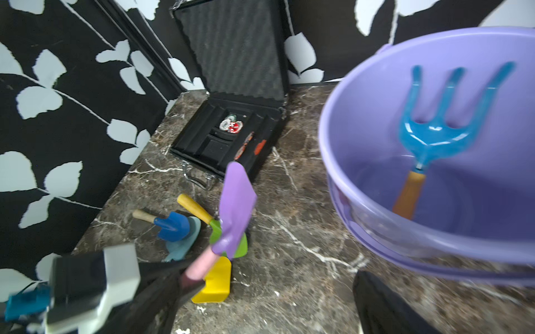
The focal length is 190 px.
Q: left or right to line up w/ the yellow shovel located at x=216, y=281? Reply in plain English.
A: To center on the yellow shovel located at x=216, y=281, the arm must translate left.
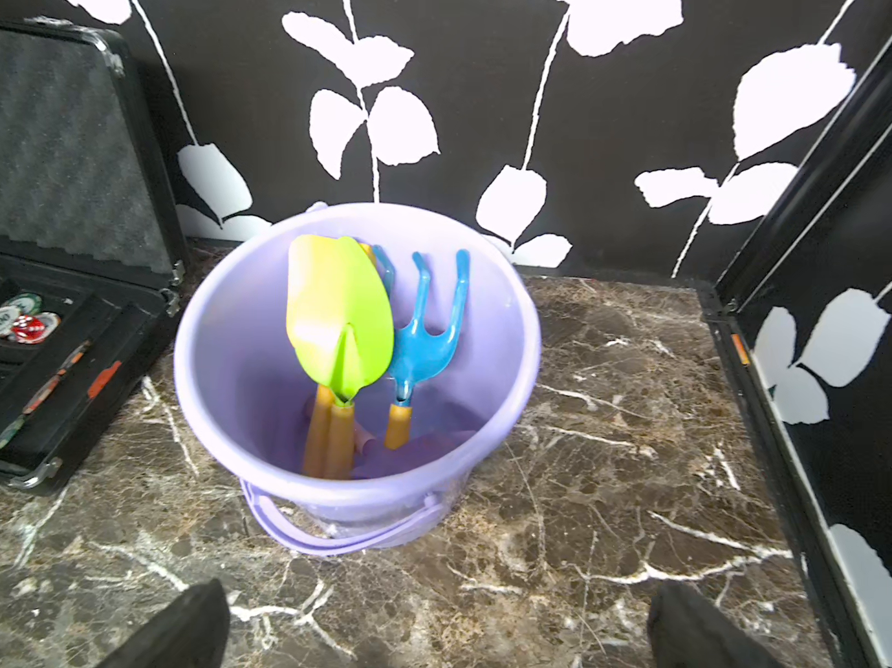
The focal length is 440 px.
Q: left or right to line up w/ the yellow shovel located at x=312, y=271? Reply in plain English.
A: To center on the yellow shovel located at x=312, y=271, the arm must translate left.
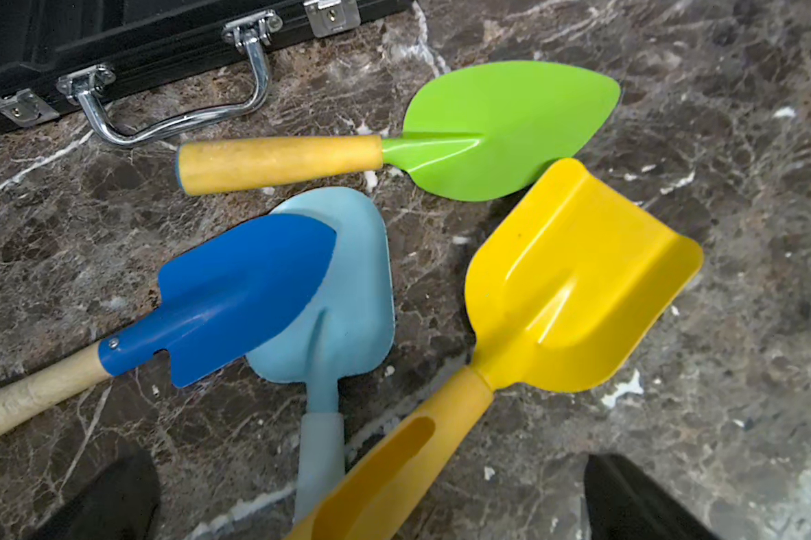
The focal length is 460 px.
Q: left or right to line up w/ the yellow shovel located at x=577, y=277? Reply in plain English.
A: To center on the yellow shovel located at x=577, y=277, the arm must translate right.
